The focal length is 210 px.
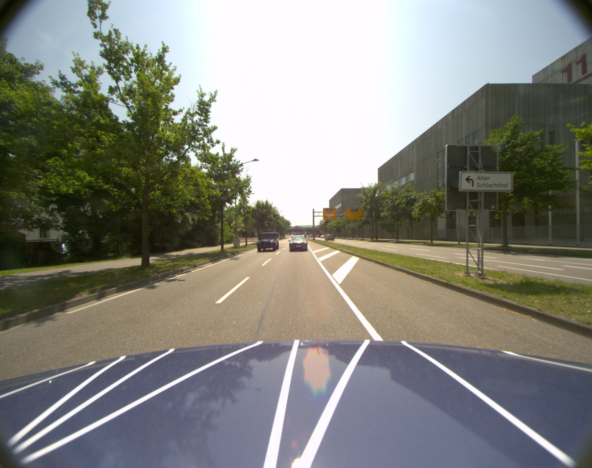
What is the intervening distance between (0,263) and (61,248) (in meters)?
3.52

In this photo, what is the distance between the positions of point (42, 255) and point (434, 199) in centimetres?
4009

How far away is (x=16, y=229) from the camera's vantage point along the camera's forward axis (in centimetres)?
1327

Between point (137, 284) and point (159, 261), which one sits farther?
point (159, 261)

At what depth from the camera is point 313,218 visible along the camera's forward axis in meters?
52.0

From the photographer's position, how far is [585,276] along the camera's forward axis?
752 cm

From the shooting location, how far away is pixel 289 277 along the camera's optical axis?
315 inches

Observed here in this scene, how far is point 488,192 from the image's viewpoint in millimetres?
5828

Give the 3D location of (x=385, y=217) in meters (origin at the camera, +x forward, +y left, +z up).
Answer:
(45.02, -19.14, 4.11)

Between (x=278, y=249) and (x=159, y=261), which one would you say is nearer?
(x=159, y=261)

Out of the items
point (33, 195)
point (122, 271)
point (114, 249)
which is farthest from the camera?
point (114, 249)

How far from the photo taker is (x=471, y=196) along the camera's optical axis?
5.84 metres

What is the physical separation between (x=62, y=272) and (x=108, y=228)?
586 centimetres

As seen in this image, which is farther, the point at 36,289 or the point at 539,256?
the point at 539,256

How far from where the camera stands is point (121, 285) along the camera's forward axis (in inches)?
264

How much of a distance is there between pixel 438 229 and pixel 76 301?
4547 cm

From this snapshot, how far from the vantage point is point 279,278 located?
7.93 metres

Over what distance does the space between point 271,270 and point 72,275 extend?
8181 millimetres

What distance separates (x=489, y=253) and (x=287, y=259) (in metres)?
16.5

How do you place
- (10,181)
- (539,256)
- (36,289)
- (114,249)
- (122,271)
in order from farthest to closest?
1. (114,249)
2. (539,256)
3. (10,181)
4. (122,271)
5. (36,289)

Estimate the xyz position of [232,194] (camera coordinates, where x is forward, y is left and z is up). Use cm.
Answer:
(1658, 513, 334)

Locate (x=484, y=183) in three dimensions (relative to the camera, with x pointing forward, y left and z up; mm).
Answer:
(5826, -5248, 1477)

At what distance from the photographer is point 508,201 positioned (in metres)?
20.3
